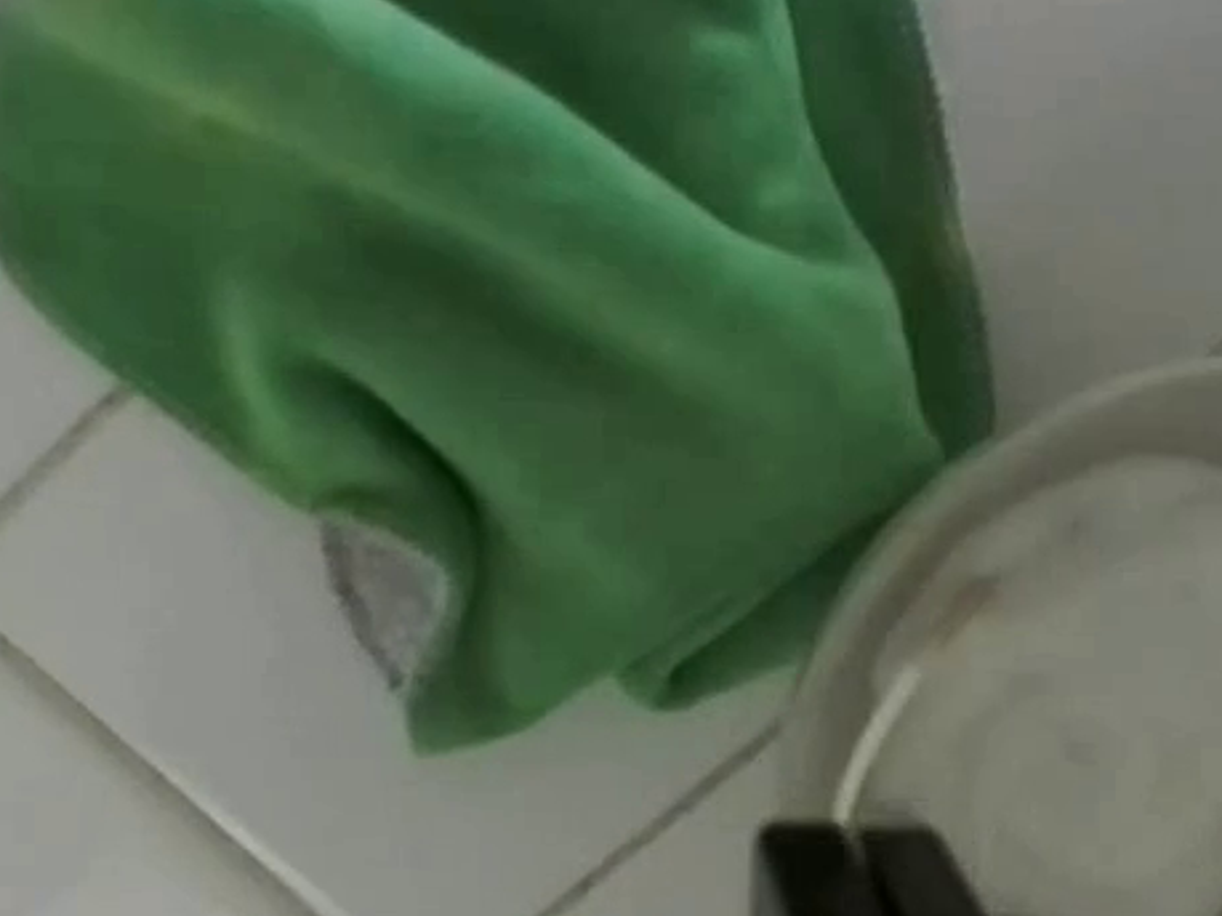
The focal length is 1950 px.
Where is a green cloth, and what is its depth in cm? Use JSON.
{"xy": [451, 107], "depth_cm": 24.9}
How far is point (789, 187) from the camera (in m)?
0.272
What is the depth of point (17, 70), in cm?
25.9
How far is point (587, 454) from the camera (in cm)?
27.2
